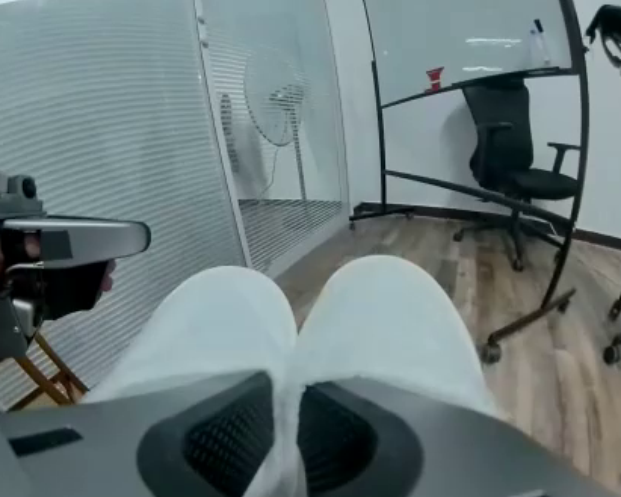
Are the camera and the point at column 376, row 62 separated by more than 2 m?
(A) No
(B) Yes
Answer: A
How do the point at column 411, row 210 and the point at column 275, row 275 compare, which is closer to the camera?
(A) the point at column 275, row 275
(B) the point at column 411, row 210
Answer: A
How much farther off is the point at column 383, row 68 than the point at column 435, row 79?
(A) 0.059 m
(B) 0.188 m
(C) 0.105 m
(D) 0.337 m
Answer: D
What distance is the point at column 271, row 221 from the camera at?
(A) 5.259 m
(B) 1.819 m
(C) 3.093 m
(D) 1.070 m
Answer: D
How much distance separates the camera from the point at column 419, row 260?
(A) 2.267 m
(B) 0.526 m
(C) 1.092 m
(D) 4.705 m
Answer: C
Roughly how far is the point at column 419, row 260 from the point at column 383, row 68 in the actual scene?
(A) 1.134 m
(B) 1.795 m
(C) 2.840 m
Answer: A
